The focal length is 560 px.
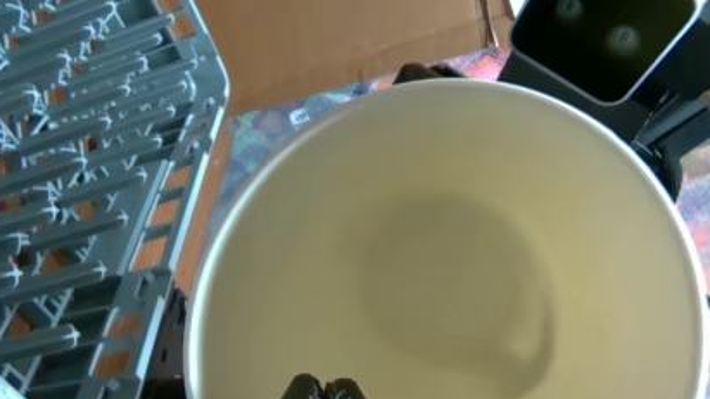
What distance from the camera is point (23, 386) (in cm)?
36.0

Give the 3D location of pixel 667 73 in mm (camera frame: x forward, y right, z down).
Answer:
(173, 94, -38)

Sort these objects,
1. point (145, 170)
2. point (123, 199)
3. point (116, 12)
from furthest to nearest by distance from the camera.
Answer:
point (116, 12)
point (145, 170)
point (123, 199)

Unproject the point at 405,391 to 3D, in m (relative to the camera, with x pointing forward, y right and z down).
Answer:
(0.126, 0.011, 0.043)

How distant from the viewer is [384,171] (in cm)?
12.2

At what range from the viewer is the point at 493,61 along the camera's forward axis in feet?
2.897

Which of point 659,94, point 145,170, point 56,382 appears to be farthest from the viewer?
point 145,170

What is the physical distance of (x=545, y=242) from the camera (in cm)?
12.6

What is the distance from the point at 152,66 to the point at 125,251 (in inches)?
10.85

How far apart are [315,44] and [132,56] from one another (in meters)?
0.371

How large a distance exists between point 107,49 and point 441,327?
19.87 inches

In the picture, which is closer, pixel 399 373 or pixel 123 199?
pixel 399 373

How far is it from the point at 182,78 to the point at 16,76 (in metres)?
0.258

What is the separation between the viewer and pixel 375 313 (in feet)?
0.426

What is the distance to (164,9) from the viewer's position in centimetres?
62.3

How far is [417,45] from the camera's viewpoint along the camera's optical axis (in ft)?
2.823

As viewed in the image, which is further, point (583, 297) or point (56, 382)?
point (56, 382)

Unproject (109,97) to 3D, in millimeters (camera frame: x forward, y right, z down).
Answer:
(448, -201, -83)

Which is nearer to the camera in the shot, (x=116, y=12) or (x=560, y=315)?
(x=560, y=315)

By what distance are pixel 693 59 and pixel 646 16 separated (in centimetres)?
1.9

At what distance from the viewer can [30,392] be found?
357mm

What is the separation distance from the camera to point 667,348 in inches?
4.47

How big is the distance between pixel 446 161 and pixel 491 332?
40 millimetres
